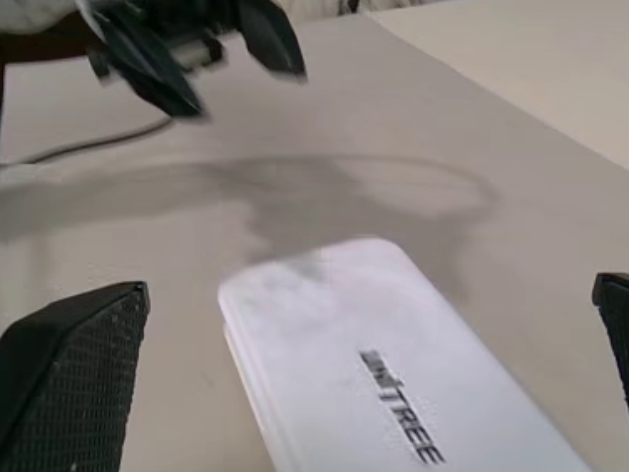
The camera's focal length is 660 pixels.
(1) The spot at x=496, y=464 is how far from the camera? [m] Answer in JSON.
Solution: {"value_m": 0.235}
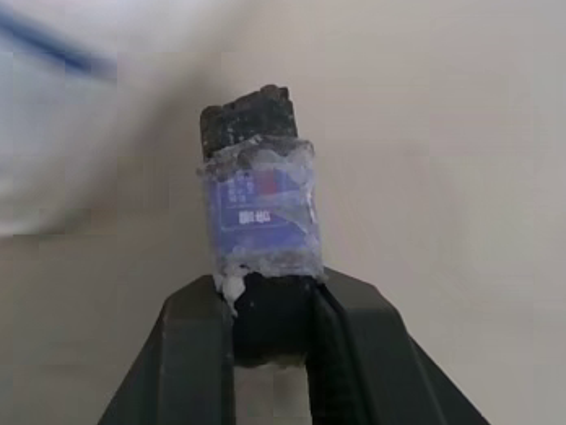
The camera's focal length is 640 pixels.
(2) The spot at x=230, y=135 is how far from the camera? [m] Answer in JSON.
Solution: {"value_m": 0.096}
